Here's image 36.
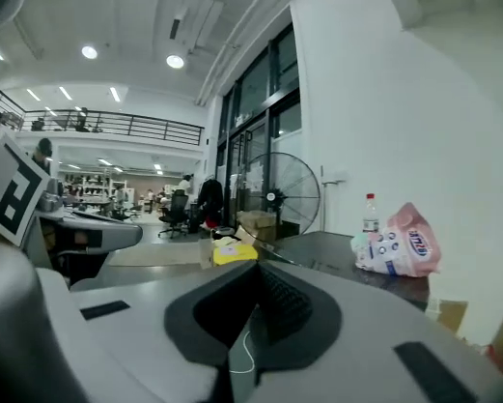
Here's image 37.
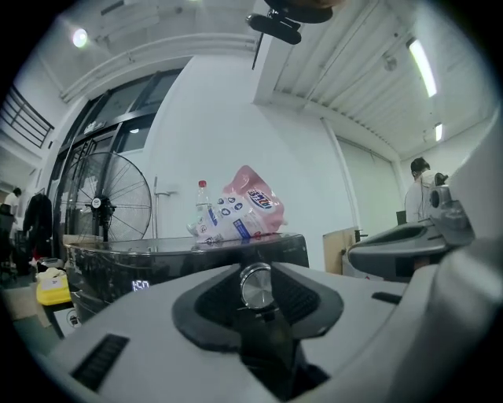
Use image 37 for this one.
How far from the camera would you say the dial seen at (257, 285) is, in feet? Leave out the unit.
0.5
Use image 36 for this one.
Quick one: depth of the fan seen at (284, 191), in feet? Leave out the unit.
4.1
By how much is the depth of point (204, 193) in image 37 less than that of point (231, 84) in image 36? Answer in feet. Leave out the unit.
10.2
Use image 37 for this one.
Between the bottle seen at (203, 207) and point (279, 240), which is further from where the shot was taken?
bottle seen at (203, 207)
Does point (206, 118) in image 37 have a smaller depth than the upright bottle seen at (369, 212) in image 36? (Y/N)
N
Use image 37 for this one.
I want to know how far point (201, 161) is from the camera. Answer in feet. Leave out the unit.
3.1
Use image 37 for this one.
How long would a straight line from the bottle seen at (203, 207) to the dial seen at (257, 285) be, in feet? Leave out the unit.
1.1
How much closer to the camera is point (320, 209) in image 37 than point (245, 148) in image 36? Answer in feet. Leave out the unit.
5.4
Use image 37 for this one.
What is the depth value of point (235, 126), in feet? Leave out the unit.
3.6
